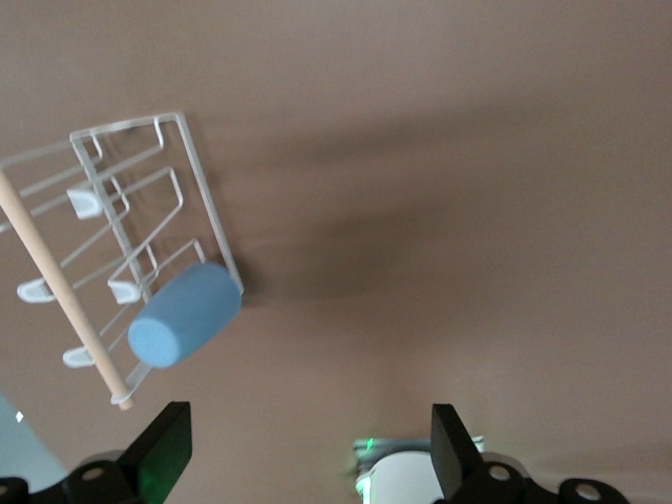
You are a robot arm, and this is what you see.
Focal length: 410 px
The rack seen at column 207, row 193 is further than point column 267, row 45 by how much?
0.079 m.
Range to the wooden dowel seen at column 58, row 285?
0.327 m.
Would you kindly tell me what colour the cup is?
Light blue
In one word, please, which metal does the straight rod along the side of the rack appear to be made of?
None; the rod looks wooden rather than metal.
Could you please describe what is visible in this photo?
A white wire rack with a pale wooden rod along one side sits on a brown surface, with a light-blue cup lying at its edge. Black gripper fingers reach in from the bottom of the view, and soft shadows fall across the surface.
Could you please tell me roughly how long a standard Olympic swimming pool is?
About 50 metres
